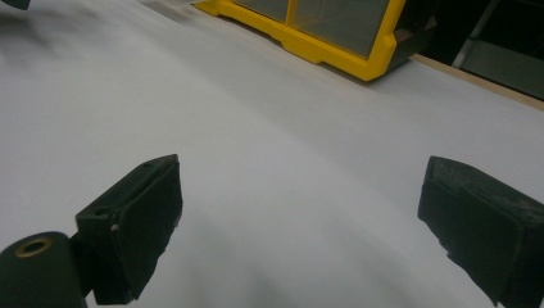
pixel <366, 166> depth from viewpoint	21.1 cm
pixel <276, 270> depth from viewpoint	14.3 cm
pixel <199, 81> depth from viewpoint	27.2 cm
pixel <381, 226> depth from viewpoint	17.2 cm
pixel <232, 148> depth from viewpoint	20.7 cm
